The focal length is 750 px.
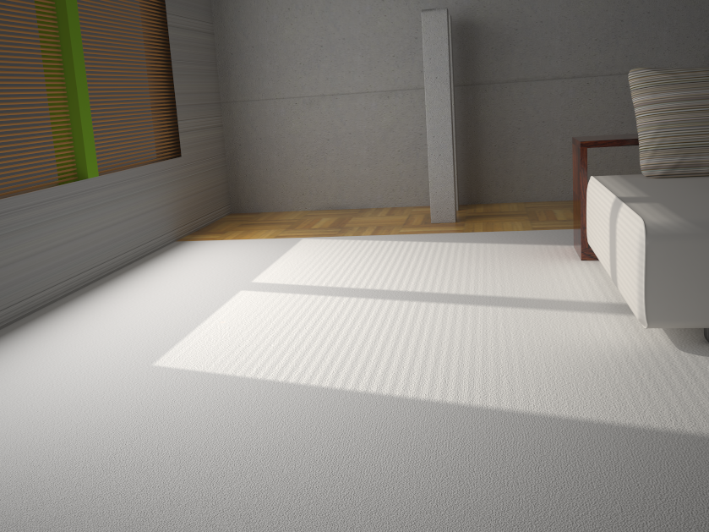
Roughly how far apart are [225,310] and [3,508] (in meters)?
1.92

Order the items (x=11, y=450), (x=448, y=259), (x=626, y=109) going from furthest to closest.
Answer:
1. (x=626, y=109)
2. (x=448, y=259)
3. (x=11, y=450)

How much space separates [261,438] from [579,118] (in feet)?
16.8

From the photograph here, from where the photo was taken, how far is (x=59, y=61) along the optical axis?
4593mm

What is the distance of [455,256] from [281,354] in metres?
1.95

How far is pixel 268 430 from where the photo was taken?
8.25ft

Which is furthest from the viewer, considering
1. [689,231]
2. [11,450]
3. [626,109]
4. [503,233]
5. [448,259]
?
[626,109]

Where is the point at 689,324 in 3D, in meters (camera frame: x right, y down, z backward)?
(1.31, 0.23, -2.96)

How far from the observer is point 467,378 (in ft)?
9.35

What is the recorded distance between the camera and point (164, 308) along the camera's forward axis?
4.09 m

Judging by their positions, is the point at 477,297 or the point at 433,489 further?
the point at 477,297

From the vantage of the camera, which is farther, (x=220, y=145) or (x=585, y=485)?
(x=220, y=145)

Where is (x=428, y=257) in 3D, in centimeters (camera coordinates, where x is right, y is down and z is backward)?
(48, -6, -490)

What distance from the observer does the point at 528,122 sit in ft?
22.0

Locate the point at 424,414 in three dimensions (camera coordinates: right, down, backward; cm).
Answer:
(24, 50, -256)

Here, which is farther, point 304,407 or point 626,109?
point 626,109

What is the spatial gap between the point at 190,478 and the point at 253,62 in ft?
17.8

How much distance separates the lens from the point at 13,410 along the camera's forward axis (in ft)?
9.21

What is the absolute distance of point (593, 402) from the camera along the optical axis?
2.58 m

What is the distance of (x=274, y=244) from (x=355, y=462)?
356 cm

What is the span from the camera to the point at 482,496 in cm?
204

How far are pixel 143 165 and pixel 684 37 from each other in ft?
15.3

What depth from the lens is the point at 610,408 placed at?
253 cm
